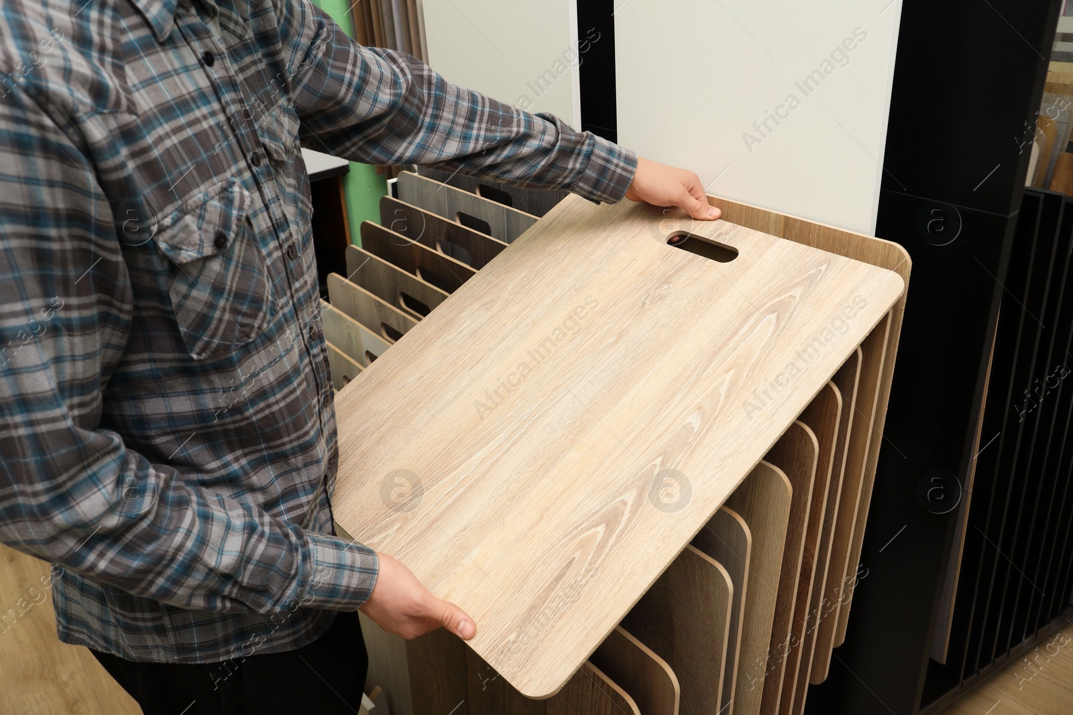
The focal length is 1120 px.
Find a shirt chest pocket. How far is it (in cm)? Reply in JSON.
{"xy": [216, 271], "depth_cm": 103.2}
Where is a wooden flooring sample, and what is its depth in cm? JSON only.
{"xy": [584, 419], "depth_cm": 122.7}
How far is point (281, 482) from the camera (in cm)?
115.1
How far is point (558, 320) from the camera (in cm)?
136.2
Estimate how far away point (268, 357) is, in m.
1.094
